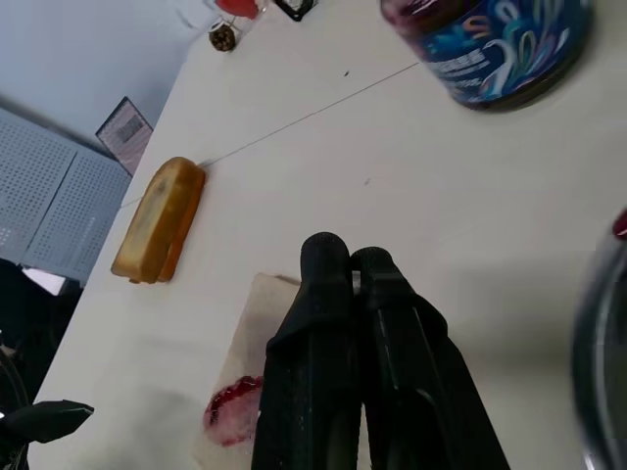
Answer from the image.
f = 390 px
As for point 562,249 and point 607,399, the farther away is point 562,249.
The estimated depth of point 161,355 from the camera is 32.7 cm.
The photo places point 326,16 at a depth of 36.0 cm.
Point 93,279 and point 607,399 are 72.0 cm apart.
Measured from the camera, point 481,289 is 14.5 cm away.
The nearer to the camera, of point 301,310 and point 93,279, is point 301,310.
